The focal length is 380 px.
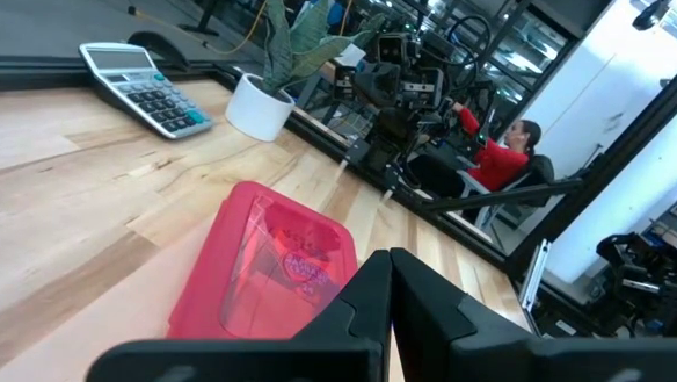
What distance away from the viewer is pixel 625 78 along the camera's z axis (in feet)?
12.948

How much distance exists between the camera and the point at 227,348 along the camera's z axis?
0.035m

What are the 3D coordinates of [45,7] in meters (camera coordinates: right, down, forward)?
(-2.198, -1.375, 2.916)

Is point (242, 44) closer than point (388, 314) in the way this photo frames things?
No

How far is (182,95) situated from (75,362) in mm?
422

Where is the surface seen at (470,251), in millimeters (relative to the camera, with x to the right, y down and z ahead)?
(277, 127, 778)

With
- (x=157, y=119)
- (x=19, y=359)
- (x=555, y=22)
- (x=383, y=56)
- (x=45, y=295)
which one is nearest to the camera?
(x=19, y=359)

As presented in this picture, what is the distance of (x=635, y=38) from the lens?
3856mm

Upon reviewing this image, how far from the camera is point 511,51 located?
13.259 ft

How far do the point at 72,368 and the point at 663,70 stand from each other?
5338mm

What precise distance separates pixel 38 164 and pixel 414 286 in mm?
369

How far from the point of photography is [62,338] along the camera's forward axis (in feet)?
0.735

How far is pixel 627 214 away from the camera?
3.295m

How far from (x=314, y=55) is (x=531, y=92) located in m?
4.217

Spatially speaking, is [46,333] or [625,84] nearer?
[46,333]

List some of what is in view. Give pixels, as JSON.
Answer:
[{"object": "case", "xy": [262, 272]}]

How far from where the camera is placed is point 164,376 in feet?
0.119

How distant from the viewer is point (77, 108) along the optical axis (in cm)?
42.4
